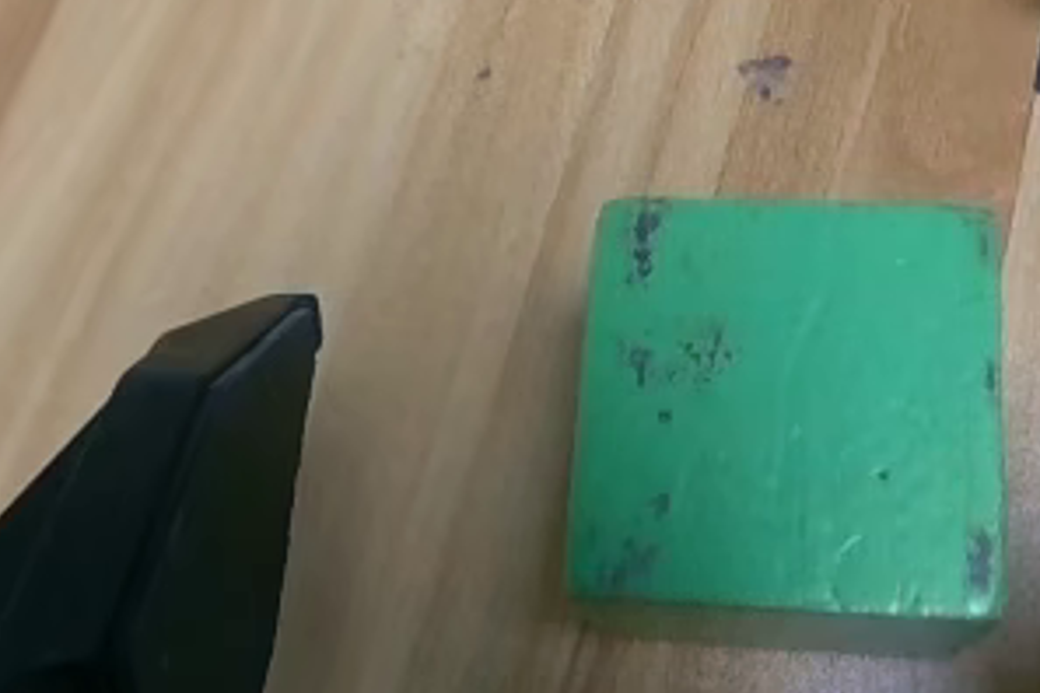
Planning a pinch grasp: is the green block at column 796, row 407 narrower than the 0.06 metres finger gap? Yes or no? yes
